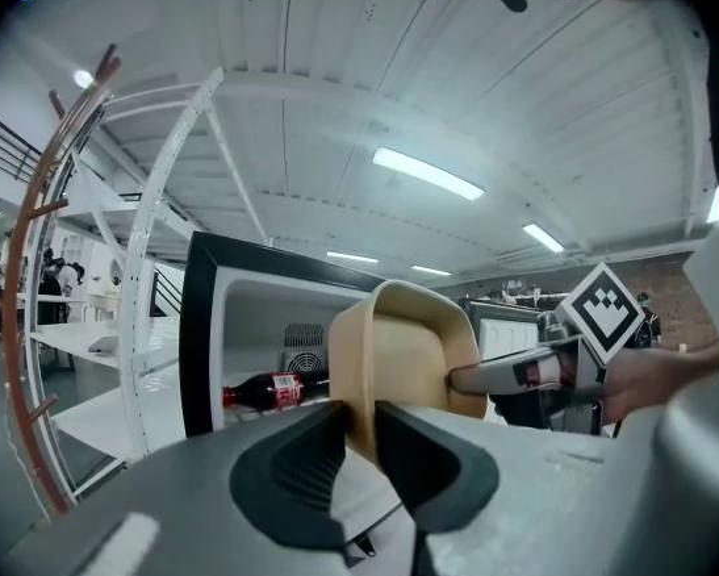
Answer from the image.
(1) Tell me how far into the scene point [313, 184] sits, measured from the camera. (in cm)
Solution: 262 centimeters
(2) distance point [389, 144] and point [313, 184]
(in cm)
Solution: 126 centimeters
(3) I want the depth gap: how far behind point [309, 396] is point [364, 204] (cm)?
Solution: 272 centimeters
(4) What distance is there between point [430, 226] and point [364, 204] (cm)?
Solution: 128 centimeters
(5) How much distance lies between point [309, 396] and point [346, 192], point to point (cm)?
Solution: 292 centimeters
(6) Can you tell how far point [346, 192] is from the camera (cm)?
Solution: 276 centimeters
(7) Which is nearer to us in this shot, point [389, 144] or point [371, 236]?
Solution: point [389, 144]
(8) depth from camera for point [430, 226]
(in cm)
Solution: 344 centimeters
